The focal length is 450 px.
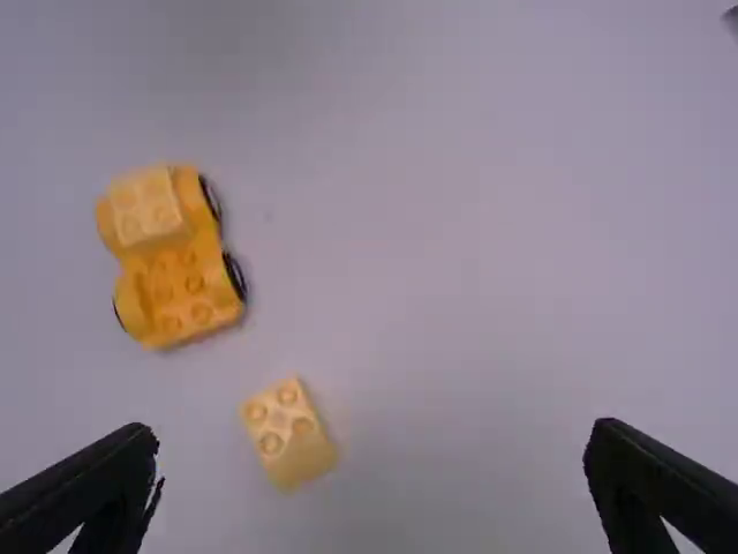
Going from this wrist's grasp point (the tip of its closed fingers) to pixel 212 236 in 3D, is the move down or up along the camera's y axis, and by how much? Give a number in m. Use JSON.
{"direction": "up", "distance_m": 0.060}

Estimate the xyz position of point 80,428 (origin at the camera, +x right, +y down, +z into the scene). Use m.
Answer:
(-0.152, 0.077, 0.234)

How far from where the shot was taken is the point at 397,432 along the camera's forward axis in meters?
0.236

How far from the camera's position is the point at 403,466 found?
0.231 metres

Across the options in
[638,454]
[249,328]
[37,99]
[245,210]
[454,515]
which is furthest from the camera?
[37,99]

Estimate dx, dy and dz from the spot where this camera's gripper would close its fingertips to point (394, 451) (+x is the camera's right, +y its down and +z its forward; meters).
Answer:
(0.012, 0.053, 0.138)

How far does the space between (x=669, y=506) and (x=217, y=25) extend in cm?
36.3

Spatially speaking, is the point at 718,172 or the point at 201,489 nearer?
the point at 201,489

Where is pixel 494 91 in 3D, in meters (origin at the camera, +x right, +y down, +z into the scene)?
(0.083, -0.128, 0.304)

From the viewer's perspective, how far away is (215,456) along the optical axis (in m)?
0.231

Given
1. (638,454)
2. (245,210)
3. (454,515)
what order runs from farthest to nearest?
(245,210)
(454,515)
(638,454)

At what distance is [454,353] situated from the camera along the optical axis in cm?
24.9

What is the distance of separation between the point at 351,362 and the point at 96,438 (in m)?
0.138

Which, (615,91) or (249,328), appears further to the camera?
(615,91)

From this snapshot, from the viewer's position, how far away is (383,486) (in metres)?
0.228

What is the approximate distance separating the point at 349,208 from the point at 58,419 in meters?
0.196

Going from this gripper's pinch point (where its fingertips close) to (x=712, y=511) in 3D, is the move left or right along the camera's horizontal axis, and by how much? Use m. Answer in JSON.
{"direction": "right", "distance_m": 0.046}

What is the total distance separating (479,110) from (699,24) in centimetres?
18.5

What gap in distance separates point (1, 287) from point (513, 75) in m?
0.345

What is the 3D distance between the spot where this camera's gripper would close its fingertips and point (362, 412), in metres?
0.148

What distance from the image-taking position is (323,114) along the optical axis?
29.5 centimetres

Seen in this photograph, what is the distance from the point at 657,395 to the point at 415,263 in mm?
150

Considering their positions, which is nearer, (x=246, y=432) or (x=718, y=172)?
(x=246, y=432)

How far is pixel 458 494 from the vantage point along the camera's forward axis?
228 mm

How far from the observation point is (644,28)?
0.324m

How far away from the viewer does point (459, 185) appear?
0.922 ft

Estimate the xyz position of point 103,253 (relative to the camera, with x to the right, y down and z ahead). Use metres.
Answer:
(-0.157, -0.017, 0.264)
